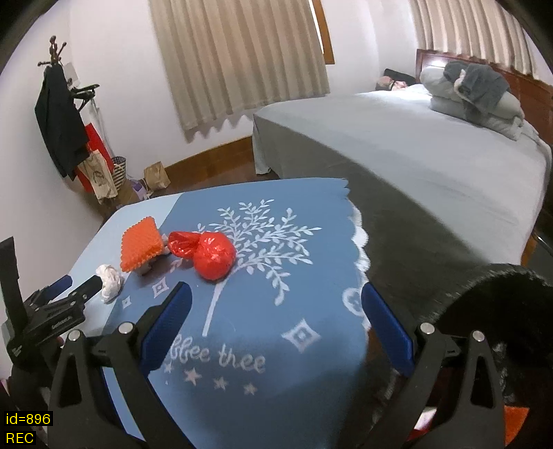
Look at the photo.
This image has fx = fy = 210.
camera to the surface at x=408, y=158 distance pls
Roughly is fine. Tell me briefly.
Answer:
About 0.5 m.
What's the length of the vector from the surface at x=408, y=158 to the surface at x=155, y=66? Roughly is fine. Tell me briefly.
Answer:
About 2.1 m, straight-line.
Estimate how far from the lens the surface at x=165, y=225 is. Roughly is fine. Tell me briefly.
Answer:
It's about 0.3 m away.
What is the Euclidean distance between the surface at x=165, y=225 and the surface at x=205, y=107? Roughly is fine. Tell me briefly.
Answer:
Somewhere around 1.7 m.
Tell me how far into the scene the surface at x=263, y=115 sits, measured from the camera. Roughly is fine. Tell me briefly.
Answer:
Roughly 1.3 m.
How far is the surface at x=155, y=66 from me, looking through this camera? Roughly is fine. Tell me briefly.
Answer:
Roughly 1.3 m from the viewpoint.
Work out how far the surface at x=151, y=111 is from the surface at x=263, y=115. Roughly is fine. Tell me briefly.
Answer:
About 1.1 m apart.
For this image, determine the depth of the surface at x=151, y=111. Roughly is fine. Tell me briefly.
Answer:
I'd estimate 1.5 m.
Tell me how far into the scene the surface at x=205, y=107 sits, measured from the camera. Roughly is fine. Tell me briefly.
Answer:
Somewhere near 1.6 m.
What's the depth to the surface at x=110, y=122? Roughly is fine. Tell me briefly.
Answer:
About 1.3 m from the camera.
